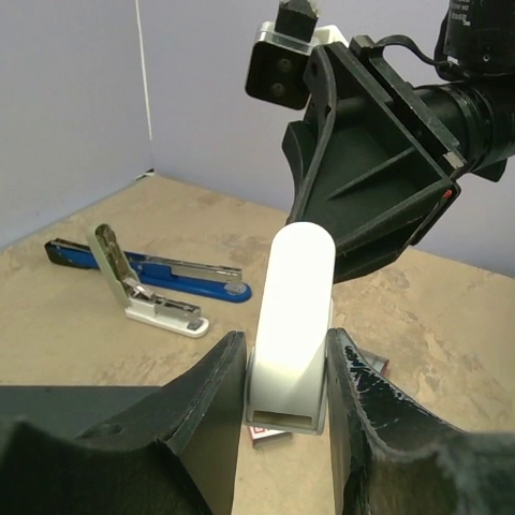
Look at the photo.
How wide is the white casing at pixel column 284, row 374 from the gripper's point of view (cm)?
2.1 centimeters
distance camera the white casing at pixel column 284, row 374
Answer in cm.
13.4 centimeters
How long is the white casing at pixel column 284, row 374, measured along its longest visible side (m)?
0.066 meters
